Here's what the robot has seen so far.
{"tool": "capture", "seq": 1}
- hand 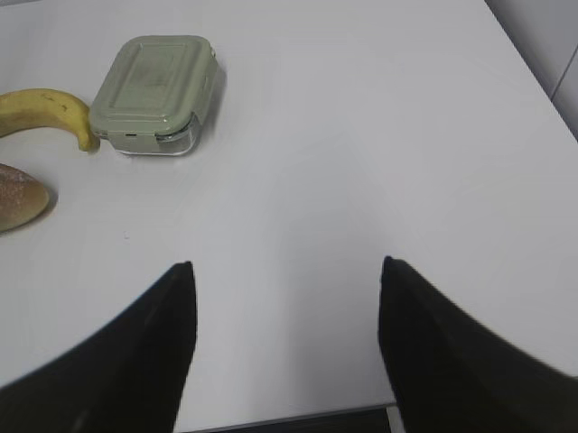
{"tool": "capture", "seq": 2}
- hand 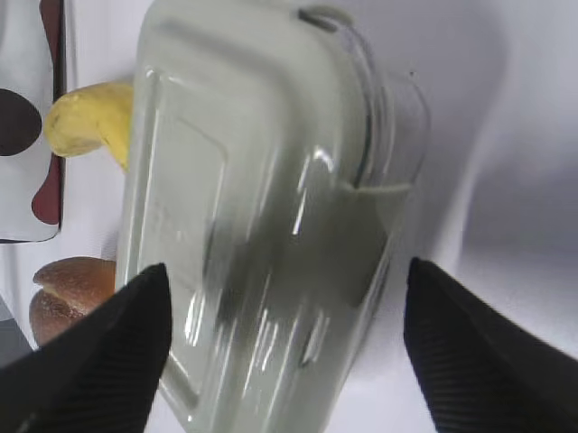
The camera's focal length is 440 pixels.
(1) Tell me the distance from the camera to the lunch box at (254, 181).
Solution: 0.111 m.
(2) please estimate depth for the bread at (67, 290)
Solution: 0.271 m.
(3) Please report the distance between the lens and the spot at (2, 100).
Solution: 0.342 m.
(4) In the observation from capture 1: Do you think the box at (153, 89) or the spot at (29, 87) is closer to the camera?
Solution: The box at (153, 89).
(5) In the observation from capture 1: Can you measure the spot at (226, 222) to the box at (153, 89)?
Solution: 0.147 m.
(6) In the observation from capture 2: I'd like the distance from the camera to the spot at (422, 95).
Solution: 0.145 m.
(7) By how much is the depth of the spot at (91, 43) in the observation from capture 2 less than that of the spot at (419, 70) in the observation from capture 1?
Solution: 0.161 m.
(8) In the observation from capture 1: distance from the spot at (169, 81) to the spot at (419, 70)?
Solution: 0.266 m.
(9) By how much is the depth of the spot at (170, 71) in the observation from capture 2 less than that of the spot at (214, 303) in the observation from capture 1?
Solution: 0.216 m.
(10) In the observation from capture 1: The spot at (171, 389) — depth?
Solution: 0.099 m.
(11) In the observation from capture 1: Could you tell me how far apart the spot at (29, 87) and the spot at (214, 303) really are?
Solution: 0.368 m.
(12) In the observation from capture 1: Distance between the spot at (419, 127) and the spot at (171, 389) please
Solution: 0.392 m.
